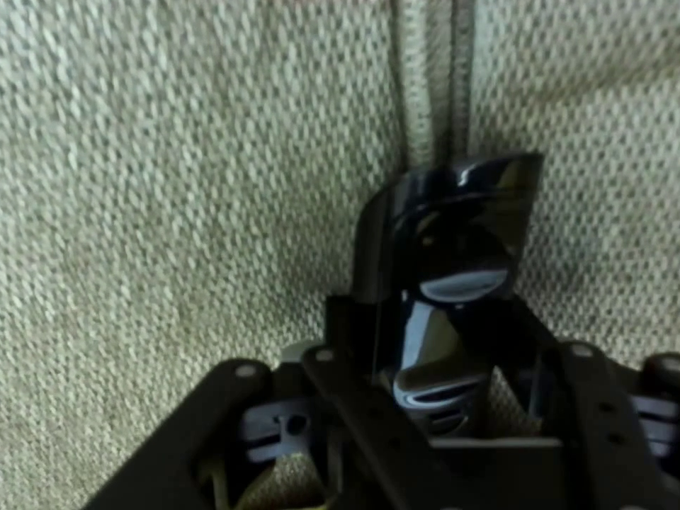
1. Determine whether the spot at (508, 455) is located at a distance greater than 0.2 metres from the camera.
No
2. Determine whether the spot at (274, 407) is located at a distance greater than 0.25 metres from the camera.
No
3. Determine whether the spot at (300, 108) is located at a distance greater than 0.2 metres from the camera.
No
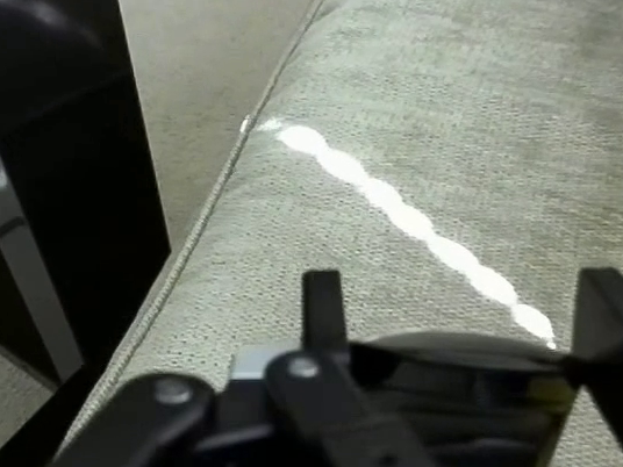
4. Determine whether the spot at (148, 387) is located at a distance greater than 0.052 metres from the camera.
Yes
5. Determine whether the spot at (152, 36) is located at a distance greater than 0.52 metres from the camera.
Yes
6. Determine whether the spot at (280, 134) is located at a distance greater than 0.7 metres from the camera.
No
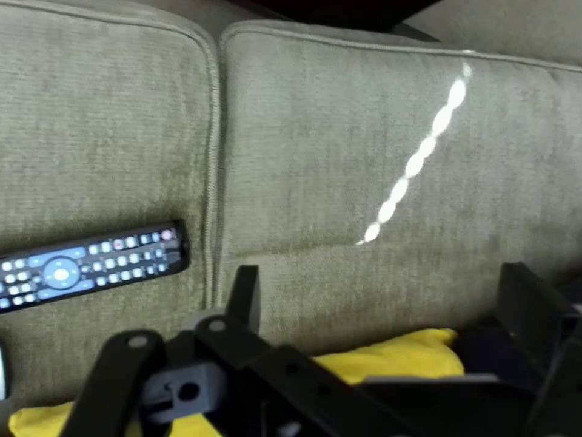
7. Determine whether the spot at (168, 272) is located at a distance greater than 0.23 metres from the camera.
Yes
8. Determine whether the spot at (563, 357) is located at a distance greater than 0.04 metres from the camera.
Yes
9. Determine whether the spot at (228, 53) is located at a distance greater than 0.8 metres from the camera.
No
